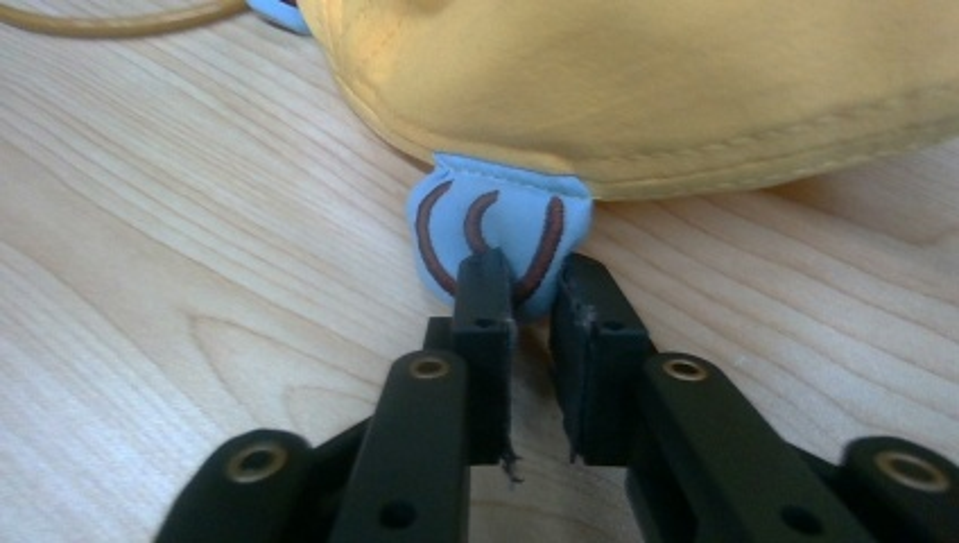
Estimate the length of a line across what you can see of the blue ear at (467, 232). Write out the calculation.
True span ≈ 3.4 cm
Edge pixels: (408, 221), (568, 251)
Span in the image = √((568 - 408)² + (251 - 221)²) = 163 px
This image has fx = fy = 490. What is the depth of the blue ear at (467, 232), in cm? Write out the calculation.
Distance = focal length · true span / span in the image = 490 · 3.4 / 163 = 10.2 cm
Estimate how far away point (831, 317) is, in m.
0.120
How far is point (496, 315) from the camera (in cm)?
7.8
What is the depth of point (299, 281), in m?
0.123
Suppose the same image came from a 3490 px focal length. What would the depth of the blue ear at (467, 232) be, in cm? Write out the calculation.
Distance = focal length · true span / span in the image = 3490 · 3.4 / 163 = 72.8 cm
